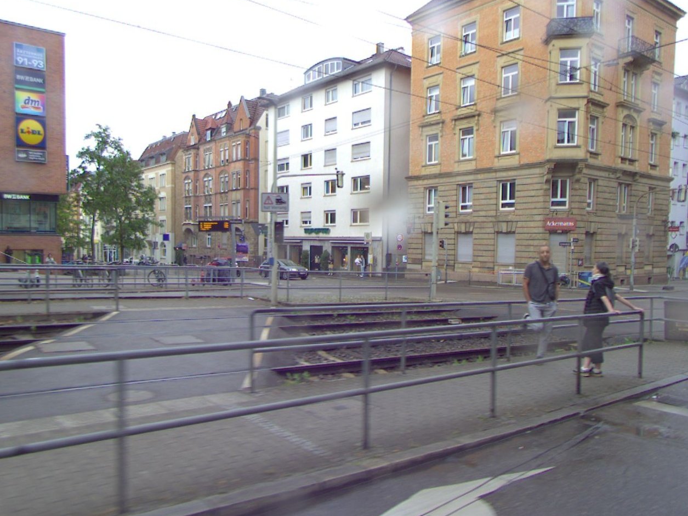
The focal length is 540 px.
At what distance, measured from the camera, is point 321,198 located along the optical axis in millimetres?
52041

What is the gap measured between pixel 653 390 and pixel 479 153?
3331cm

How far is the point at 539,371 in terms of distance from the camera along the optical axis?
7.79 meters

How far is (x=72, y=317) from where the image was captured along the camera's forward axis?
419 inches

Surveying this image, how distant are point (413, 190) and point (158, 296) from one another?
31726mm

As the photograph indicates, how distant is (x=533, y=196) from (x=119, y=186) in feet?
115

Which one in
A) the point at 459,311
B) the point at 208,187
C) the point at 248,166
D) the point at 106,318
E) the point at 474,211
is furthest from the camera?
the point at 208,187

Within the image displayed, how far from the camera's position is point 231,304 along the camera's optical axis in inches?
522

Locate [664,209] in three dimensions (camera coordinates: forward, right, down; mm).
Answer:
(54819, 30007, -4393)

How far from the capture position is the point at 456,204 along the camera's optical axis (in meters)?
40.7

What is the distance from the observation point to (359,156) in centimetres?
4801

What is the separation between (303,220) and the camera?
2133 inches

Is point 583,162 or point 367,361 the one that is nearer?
point 367,361

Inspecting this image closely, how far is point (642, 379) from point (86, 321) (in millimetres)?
9086

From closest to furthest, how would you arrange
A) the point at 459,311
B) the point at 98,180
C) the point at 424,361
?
1. the point at 424,361
2. the point at 459,311
3. the point at 98,180

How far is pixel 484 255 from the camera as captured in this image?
127 feet

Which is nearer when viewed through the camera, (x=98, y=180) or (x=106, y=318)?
(x=106, y=318)

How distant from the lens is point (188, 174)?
71.9 m

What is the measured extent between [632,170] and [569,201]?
810 cm

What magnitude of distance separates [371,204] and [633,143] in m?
19.3

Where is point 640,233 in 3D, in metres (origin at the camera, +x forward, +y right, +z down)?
(42.42, 21.56, -1.70)

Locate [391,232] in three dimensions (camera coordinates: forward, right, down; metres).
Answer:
(47.31, 3.95, -2.07)

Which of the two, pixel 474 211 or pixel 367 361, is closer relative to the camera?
pixel 367 361
